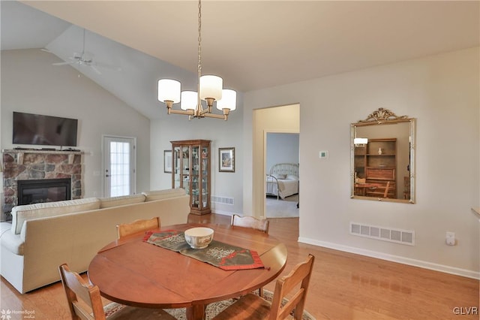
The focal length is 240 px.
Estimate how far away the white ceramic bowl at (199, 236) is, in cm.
157.6
